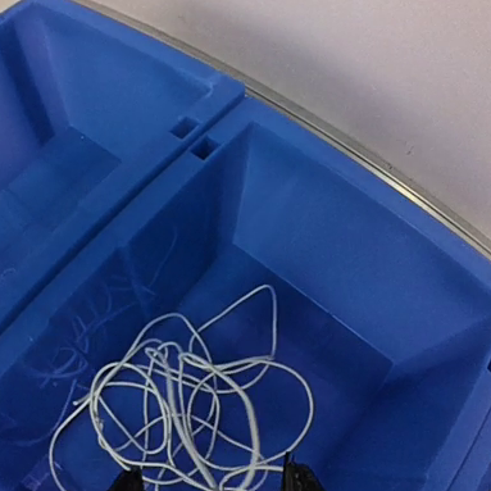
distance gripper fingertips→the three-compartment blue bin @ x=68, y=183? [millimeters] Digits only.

242

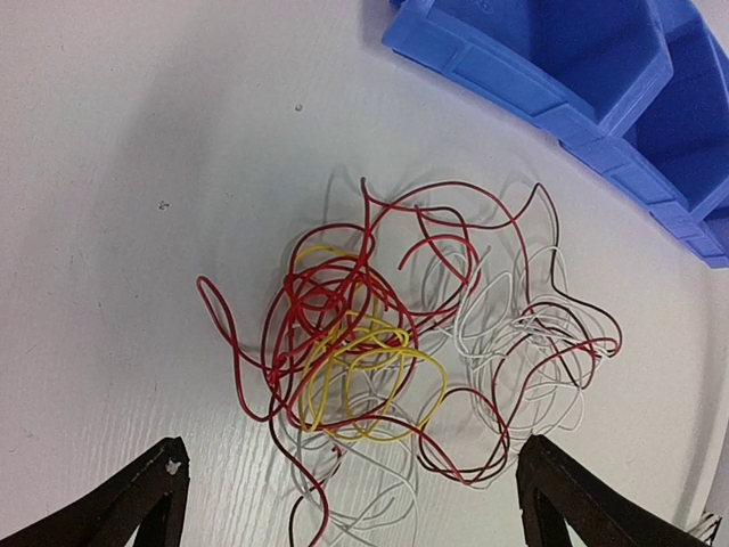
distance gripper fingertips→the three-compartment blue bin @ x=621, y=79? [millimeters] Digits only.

256

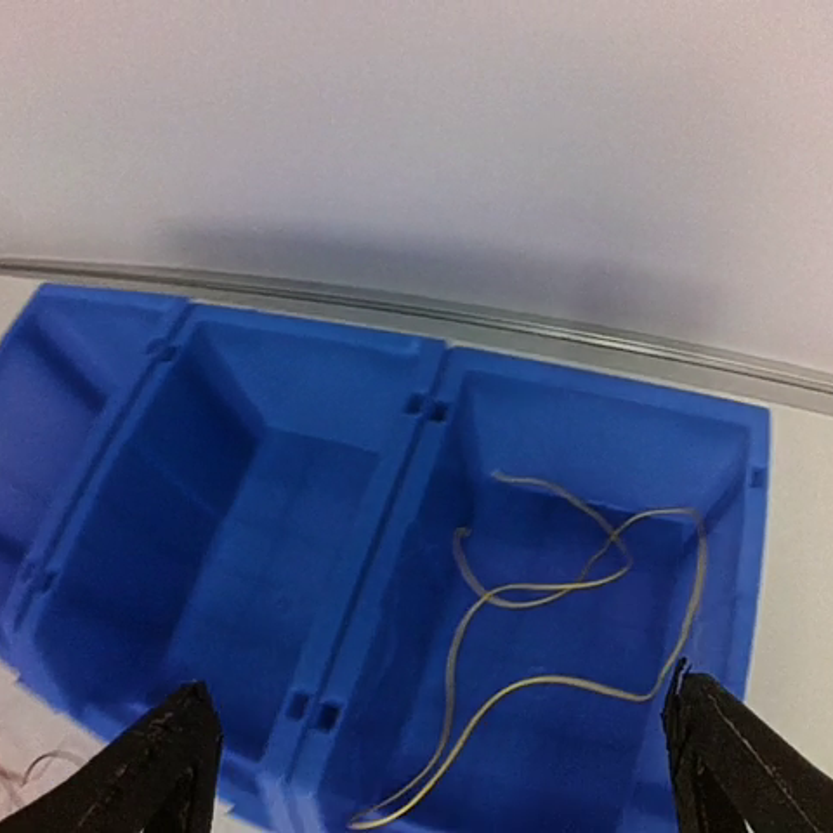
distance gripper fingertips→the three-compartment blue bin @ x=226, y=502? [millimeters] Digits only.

305

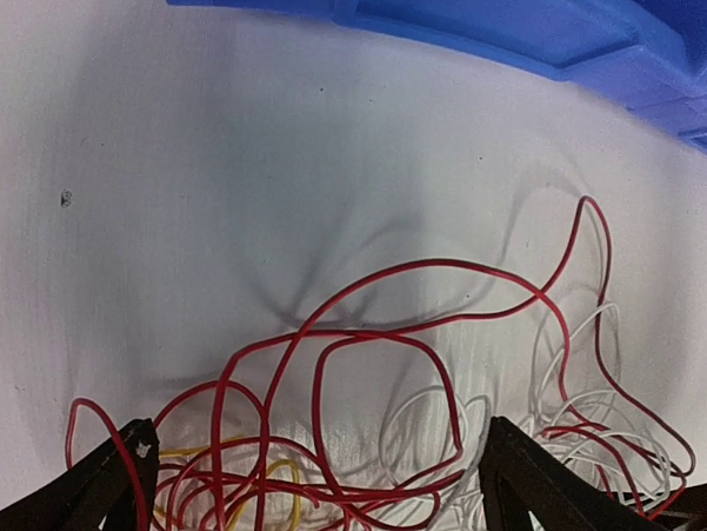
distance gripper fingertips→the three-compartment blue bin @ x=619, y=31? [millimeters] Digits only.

129

